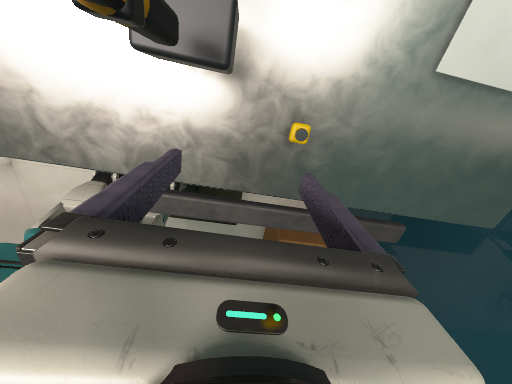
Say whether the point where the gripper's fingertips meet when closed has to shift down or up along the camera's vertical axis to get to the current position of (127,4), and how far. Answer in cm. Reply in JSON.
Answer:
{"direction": "up", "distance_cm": 8.0}

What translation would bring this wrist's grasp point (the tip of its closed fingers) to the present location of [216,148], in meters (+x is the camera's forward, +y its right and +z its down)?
(0.200, -0.070, -0.070)

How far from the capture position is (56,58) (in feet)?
1.063

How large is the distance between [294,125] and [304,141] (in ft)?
0.121

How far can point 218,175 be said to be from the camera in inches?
17.14

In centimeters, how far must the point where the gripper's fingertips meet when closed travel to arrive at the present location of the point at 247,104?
22.0

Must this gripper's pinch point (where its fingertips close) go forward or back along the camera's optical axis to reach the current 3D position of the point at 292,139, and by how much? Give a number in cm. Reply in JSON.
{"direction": "forward", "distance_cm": 16.8}

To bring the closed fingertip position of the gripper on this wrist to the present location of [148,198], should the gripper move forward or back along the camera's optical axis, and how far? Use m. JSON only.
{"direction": "back", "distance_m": 0.075}

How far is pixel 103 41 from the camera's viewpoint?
0.317 m

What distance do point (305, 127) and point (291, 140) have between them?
0.113ft

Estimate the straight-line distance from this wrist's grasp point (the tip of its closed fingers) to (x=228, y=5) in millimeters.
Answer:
187

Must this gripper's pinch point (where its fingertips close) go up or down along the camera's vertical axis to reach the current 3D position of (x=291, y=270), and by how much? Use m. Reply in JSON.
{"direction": "down", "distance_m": 0.049}

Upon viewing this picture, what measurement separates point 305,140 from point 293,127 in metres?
0.035

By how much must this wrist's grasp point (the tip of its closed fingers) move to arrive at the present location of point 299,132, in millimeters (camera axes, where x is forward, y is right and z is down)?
(153, 94, -90)

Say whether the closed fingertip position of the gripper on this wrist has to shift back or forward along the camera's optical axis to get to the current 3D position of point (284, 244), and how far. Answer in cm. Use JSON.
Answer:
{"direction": "back", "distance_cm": 12.6}

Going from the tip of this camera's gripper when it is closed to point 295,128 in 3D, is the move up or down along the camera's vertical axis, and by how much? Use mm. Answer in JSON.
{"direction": "up", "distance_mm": 99}

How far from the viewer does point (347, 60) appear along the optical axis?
346 mm

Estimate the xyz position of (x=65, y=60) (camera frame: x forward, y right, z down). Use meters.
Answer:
(0.326, -0.321, -0.222)

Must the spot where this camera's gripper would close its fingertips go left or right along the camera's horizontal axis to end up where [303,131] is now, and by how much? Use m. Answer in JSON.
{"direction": "right", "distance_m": 0.101}

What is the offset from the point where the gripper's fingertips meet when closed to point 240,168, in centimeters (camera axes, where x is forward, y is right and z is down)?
(22.3, -2.2, -3.1)
